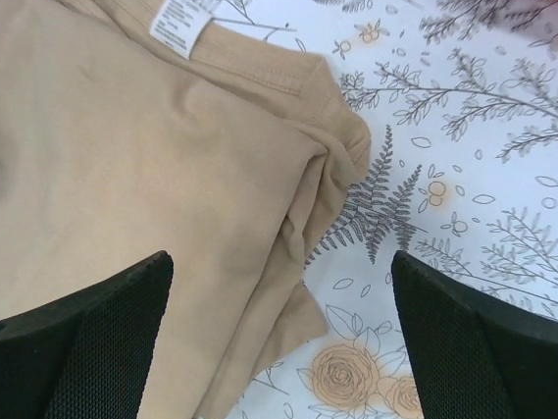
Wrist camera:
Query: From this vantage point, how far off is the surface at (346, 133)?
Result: 20.8 cm.
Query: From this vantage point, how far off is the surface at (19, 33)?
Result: 23.1 cm.
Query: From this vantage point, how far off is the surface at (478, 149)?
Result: 20.4 cm.
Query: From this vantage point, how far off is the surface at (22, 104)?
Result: 24.0 cm.
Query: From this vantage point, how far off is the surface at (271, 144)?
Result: 19.5 cm.
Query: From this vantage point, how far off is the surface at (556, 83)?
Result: 19.2 cm.
